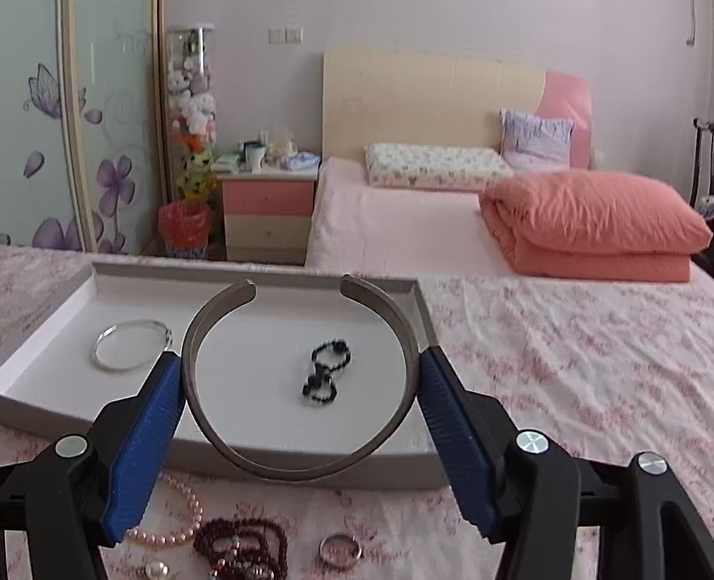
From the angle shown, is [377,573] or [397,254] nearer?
[377,573]

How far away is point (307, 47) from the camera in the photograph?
6.515 feet

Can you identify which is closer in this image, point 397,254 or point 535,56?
point 397,254

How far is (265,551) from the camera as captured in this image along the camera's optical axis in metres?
0.193

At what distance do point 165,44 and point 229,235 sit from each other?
107.2cm

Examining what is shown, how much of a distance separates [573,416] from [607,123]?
8.297 ft

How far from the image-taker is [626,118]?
2.156 metres

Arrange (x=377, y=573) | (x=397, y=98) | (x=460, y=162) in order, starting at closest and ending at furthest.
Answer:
(x=377, y=573) < (x=460, y=162) < (x=397, y=98)

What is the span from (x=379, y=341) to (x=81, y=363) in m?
0.248

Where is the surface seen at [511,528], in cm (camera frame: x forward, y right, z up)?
(6.7, 2.9, -4.3)

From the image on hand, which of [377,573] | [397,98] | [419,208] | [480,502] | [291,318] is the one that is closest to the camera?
[480,502]

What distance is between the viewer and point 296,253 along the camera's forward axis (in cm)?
212.1

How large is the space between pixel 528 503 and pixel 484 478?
11 millimetres

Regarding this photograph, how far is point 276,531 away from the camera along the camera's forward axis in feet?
0.681

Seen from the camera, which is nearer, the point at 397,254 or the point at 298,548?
the point at 298,548

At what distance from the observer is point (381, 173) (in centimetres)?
180.4

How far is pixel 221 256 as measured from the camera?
7.138ft

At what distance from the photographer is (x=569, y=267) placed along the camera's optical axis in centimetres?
116.1

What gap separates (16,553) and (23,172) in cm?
139.7

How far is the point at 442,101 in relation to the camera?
2.069 m

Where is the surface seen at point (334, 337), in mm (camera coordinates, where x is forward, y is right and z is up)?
(371, -19, -40)

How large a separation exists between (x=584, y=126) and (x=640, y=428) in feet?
7.580

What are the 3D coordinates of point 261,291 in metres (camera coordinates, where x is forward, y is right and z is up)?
(0.407, -0.089, -0.001)
